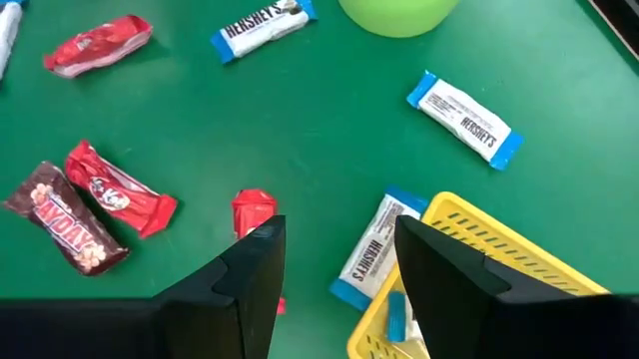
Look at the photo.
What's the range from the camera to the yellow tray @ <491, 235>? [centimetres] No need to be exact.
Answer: 20 centimeters
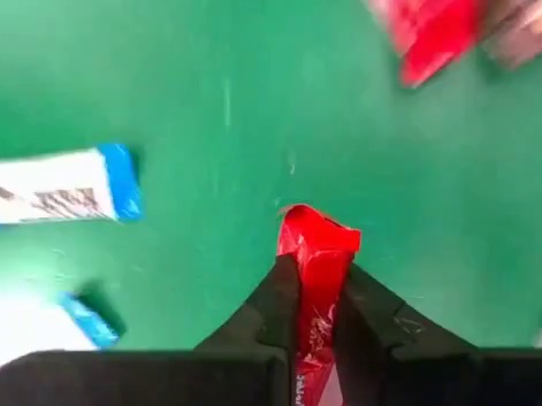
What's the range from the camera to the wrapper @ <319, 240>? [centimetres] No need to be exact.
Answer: 9 centimeters
